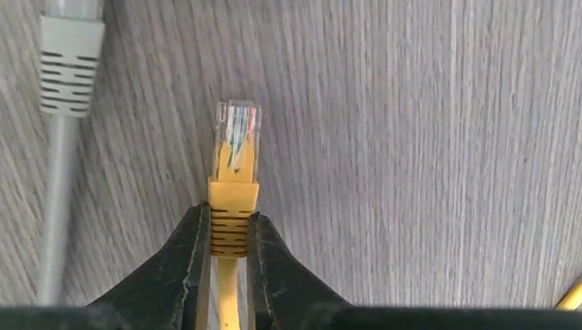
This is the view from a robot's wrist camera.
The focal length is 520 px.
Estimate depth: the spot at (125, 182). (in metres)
Approx. 0.138 m
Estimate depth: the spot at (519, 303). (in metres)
Approx. 0.240 m
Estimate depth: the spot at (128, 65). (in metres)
Approx. 0.127 m
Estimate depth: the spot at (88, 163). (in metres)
Approx. 0.132 m
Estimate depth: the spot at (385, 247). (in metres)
Approx. 0.191 m
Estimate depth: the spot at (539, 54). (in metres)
Approx. 0.186 m
